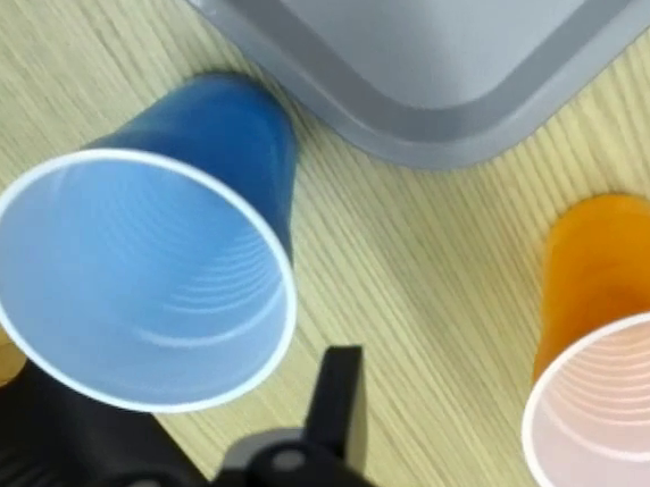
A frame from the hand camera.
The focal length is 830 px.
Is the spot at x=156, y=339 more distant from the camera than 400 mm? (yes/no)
No.
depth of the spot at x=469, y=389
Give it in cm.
It's 40.3 cm away.
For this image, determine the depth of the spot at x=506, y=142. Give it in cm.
I'd estimate 32.2 cm.
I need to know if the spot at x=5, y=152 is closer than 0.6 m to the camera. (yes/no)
Yes.
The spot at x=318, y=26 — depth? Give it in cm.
The camera is 32.6 cm from the spot at x=318, y=26.
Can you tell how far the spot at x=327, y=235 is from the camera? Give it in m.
That's 0.372 m.
